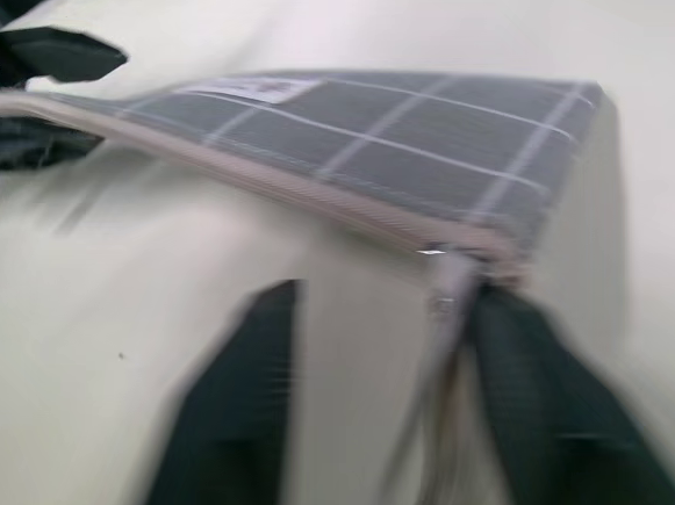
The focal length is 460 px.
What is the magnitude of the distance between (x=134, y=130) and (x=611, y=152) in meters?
0.166

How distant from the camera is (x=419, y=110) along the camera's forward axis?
15.4 cm

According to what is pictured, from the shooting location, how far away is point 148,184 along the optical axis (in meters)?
0.242

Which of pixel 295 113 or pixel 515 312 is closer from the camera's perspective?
pixel 515 312

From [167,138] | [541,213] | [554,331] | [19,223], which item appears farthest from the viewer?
[19,223]

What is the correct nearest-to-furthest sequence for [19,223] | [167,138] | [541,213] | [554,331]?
[554,331], [541,213], [167,138], [19,223]

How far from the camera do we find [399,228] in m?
0.094

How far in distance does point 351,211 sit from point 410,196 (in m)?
0.014

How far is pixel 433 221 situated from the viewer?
9.1 cm

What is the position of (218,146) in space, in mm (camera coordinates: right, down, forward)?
(-37, -33, 143)

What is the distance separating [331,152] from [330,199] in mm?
28

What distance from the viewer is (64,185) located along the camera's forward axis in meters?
0.269

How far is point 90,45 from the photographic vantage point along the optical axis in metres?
0.210

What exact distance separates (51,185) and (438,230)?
268 millimetres

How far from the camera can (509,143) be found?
0.420 feet

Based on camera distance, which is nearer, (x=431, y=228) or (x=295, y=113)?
(x=431, y=228)

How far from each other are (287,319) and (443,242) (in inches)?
1.31

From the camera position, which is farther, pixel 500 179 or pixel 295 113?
pixel 295 113

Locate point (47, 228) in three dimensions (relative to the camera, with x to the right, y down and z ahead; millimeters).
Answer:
(-158, -13, 249)

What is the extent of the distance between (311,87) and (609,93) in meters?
0.115

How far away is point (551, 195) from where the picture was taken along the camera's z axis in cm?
10.8

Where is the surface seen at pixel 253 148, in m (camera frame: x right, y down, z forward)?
(-0.026, -0.032, 0.142)

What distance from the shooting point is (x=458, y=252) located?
8.7cm
